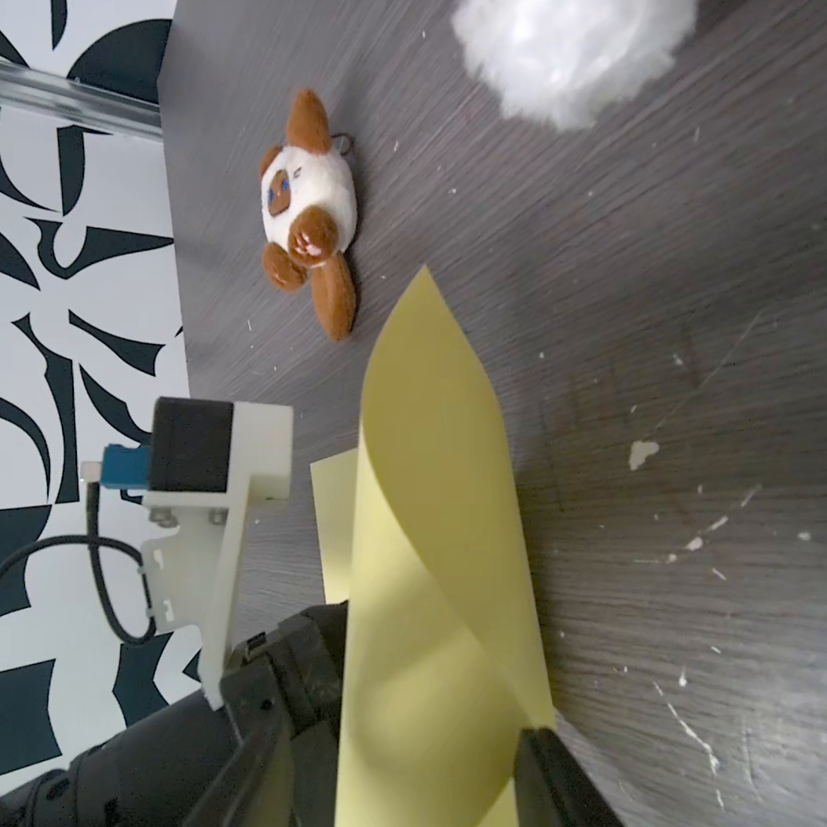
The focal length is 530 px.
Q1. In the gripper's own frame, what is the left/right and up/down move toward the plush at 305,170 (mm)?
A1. Left by 59 mm, up by 87 mm

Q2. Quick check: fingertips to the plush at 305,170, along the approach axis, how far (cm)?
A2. 23.8 cm

